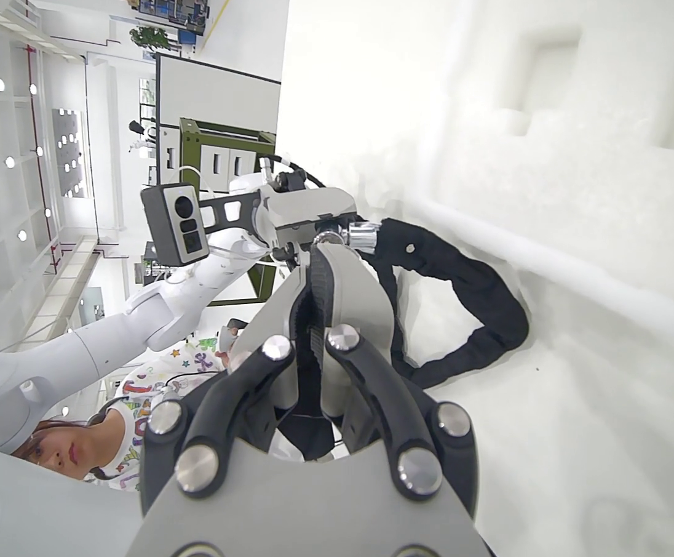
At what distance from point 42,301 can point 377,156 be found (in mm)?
7400

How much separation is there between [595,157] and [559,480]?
0.698 ft

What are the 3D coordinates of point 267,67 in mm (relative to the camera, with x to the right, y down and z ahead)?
(-651, -1957, 2581)

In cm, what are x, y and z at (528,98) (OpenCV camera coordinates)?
(11.7, -11.0, 17.4)

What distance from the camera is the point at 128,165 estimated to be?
568.7 centimetres

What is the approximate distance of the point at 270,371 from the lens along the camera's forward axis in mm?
82

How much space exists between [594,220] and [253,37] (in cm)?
384.0

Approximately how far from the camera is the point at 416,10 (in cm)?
26.4

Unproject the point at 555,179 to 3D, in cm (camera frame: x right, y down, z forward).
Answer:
(11.9, -5.4, 15.8)

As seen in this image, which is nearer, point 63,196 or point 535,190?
point 535,190

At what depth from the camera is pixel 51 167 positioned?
16.864ft

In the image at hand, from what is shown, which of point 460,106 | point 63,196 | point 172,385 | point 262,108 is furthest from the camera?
point 63,196

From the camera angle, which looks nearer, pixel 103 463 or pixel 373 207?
pixel 373 207

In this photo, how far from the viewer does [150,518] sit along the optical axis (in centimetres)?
4.9

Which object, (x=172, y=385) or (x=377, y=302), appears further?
(x=172, y=385)

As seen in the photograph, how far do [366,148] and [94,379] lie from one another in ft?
1.74

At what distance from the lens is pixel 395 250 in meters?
0.20

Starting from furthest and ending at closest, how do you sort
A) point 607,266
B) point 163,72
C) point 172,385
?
point 163,72 > point 172,385 > point 607,266

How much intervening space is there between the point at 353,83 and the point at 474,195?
0.26 meters

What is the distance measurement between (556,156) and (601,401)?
151 mm

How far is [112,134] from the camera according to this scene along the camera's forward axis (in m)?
5.41

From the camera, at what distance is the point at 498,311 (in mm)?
210

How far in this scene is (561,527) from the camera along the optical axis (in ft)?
0.66
